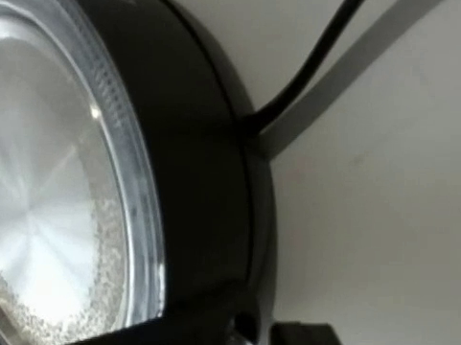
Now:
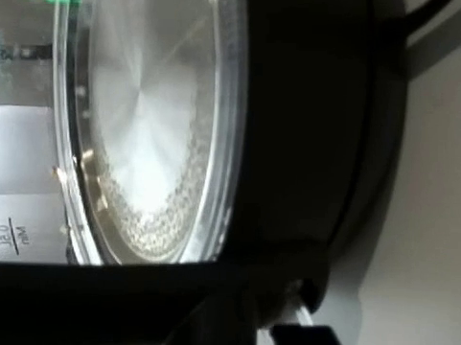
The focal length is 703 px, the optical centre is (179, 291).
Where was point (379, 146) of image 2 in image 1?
[262, 220]
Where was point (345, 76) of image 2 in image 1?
[226, 171]
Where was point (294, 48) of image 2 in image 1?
[185, 158]
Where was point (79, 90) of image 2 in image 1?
out of view
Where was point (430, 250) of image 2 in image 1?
[324, 297]
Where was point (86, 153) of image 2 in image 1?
out of view
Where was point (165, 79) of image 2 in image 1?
[53, 193]
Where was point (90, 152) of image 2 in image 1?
out of view
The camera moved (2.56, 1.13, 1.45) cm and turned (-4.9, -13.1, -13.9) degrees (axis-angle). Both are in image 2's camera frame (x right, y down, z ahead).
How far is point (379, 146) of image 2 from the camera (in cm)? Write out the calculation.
In image 1: (262, 220)
Lens distortion: small
With the camera's turn undone = (262, 220) rotated by (4.9, 13.1, 13.9) degrees = (457, 197)
Shift in x = 457 − 379 = 78 px
Pixels from centre = 457 − 179 = 278 px
Depth = (focal length × move right − pixels from centre × move ahead) ÷ shift = (703 × 2.56 − 278 × 1.45) ÷ 78 = (1799.68 − 403.1) ÷ 78 = 1396.58 ÷ 78 = 17.9 cm
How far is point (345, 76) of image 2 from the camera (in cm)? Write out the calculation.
In image 1: (226, 171)
Lens distortion: small
With the camera's turn undone = (226, 171) rotated by (4.9, 13.1, 13.9) degrees = (431, 137)
Shift in x = 431 − 345 = 86 px
Pixels from centre = 431 − 179 = 252 px
Depth = (focal length × move right − pixels from centre × move ahead) ÷ shift = (703 × 2.56 − 252 × 1.45) ÷ 86 = (1799.68 − 365.4) ÷ 86 = 1434.28 ÷ 86 = 16.7 cm
